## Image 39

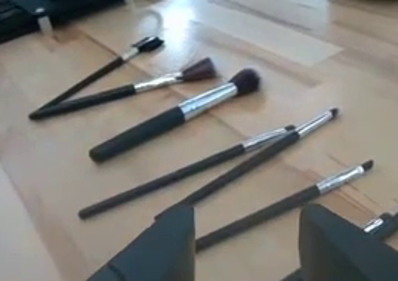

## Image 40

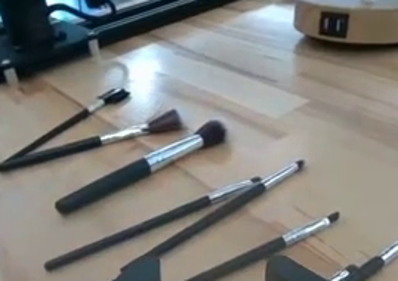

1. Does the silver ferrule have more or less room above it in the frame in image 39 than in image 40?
less
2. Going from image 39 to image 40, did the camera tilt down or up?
up
